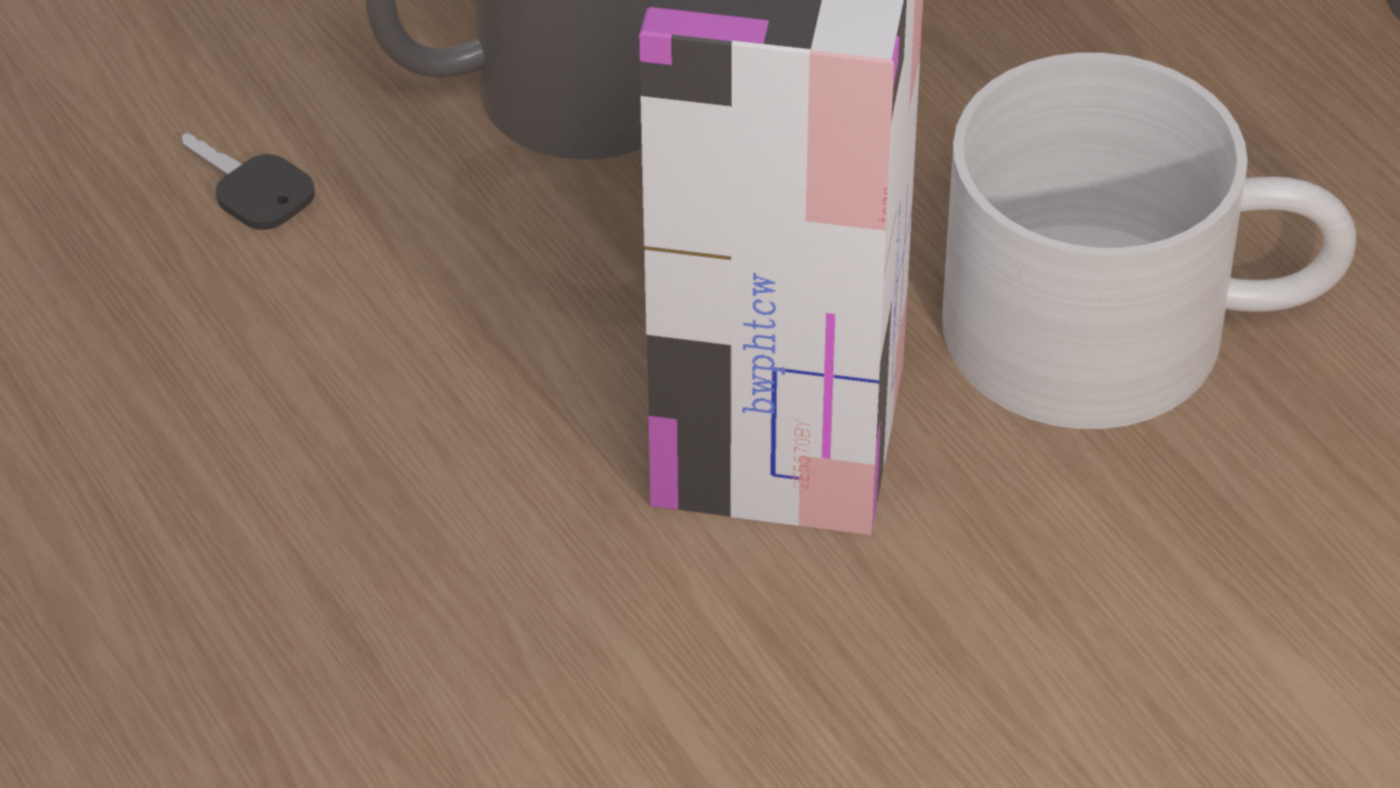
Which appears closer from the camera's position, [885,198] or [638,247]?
[885,198]

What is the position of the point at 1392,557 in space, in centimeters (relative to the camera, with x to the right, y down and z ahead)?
(20.7, 4.9, 105.8)

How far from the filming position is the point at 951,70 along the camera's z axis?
1.20 metres

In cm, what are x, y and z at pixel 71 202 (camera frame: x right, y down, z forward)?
(-20.7, -6.3, 116.3)

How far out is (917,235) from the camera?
1150 millimetres

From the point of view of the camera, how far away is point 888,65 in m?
0.92

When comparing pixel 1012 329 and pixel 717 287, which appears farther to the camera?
pixel 1012 329

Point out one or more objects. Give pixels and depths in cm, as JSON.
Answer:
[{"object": "mug", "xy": [1107, 188], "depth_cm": 113.3}, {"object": "box", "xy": [776, 251], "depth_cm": 98.1}]

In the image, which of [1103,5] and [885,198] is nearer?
[885,198]

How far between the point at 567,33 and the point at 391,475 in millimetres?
159

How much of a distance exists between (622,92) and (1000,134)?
0.13 m

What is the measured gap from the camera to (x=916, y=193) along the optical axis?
1.16 m

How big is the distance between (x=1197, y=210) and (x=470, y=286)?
9.15 inches

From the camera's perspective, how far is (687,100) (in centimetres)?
94.5

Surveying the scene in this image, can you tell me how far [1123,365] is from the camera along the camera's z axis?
42.24 inches

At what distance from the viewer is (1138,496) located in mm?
1074

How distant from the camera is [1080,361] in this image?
1.07 m

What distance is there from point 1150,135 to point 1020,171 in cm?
4.3
